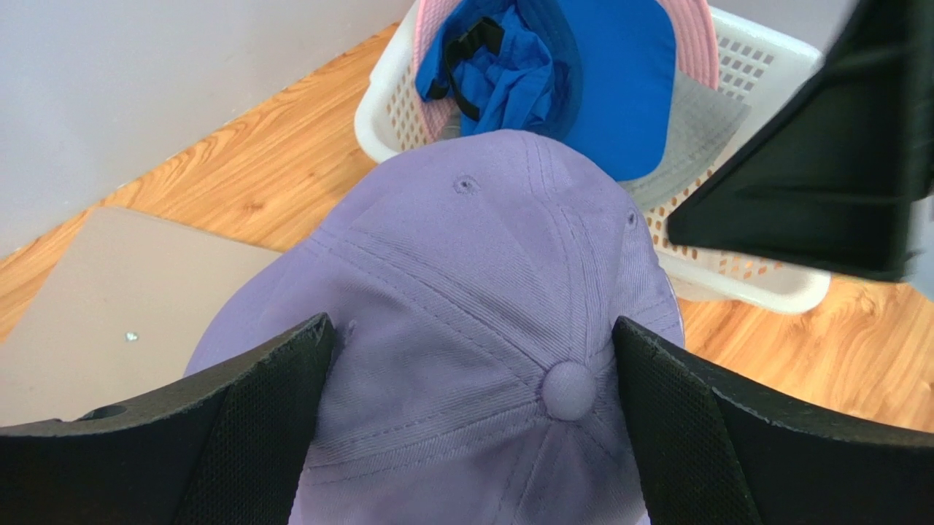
(1) To centre the grey flat board at (109, 305) in a zoomed-in view, which direction should the view window pan, right or left? Format: JSON
Solution: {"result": "left"}
(2) After the wrist spins the camera 360 degrees about its viewing axis, where does the grey flat board at (109, 305) appear, left or right? Format: JSON
Solution: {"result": "left"}
